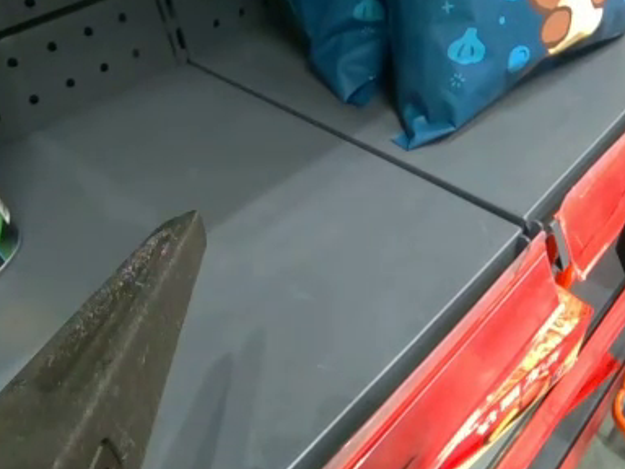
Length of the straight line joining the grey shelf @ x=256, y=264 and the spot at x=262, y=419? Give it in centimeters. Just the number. 7.0
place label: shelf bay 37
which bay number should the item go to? it should go to bay 37.
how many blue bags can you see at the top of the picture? there are two blue bags.
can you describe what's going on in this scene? a dark, pointed gripper finger reaches over a mostly empty grey store shelf with red strips along its front edge. a couple of blue bags with light blue drawings sit at the back right, and the edge of a green and silver object shows at the left. some red and orange packaging is visible below the shelf.
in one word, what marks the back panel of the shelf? holes
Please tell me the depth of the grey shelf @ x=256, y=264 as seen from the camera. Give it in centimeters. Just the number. 22.9
